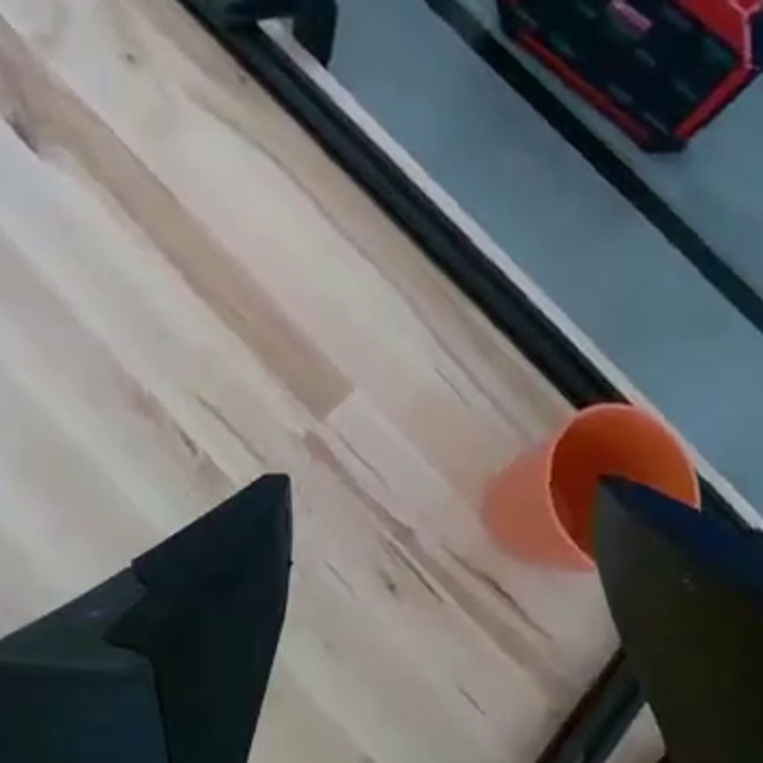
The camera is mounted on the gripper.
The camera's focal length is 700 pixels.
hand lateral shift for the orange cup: Right by 10.3 centimetres.
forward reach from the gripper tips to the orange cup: 22.0 centimetres.
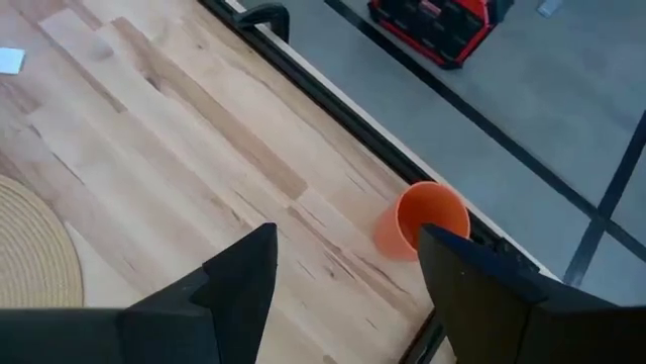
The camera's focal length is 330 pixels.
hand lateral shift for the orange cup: Right by 10.7 centimetres.
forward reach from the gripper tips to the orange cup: 23.2 centimetres.
